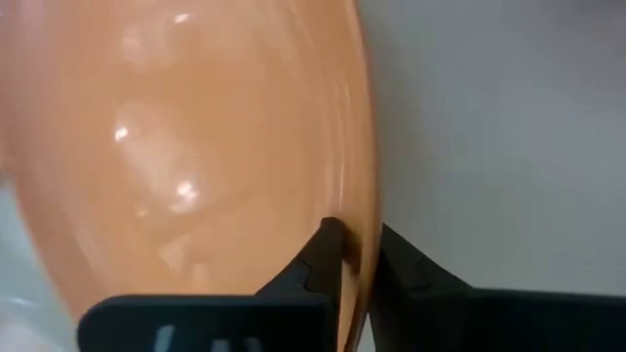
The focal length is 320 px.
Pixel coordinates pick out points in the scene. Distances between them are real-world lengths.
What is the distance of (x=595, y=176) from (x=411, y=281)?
0.092 meters

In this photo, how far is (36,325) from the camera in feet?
0.780

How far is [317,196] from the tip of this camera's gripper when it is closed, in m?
0.023

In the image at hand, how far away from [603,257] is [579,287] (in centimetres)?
1.3

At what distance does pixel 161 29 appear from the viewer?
15.4 centimetres

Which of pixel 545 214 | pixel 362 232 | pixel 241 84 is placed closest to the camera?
pixel 362 232

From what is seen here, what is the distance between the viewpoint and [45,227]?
0.197 m

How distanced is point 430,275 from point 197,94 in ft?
0.428

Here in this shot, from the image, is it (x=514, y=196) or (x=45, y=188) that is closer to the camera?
(x=514, y=196)

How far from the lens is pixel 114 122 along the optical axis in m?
0.176

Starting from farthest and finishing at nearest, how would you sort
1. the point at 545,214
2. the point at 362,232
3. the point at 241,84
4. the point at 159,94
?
the point at 159,94
the point at 241,84
the point at 545,214
the point at 362,232

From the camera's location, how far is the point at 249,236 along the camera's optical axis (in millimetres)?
143

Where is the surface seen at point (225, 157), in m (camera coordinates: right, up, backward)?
(-0.041, 0.009, -0.147)

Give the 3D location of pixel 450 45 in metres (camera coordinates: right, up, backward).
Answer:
(0.052, 0.051, -0.123)

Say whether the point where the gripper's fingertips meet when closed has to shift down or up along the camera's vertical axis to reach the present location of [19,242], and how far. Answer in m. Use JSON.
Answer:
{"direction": "down", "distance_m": 0.030}

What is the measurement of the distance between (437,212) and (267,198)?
71mm

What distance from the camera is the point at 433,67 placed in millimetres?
126

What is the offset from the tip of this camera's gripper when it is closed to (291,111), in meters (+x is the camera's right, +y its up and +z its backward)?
(-0.020, 0.046, -0.023)

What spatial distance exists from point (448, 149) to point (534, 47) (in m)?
0.045

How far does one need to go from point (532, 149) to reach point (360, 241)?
76 millimetres

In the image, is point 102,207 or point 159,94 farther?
point 102,207

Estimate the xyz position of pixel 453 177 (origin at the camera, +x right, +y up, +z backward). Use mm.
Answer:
(55, 0, -127)

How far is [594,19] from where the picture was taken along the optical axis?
0.106 metres

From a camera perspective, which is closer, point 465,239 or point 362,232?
point 362,232

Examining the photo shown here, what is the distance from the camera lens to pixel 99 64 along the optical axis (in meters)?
0.174

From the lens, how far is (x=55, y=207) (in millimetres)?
195

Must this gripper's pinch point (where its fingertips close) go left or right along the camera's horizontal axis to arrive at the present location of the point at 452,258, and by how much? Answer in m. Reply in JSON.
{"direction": "right", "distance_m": 0.045}
